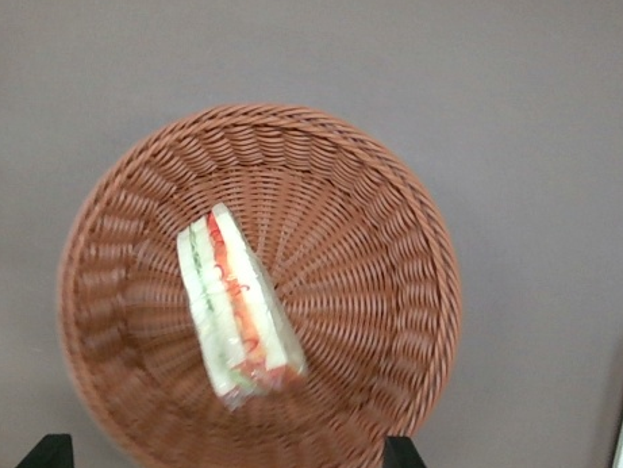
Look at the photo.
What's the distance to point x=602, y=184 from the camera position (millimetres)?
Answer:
about 446mm
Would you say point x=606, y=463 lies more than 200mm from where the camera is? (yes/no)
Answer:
yes
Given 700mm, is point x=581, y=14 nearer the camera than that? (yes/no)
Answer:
yes
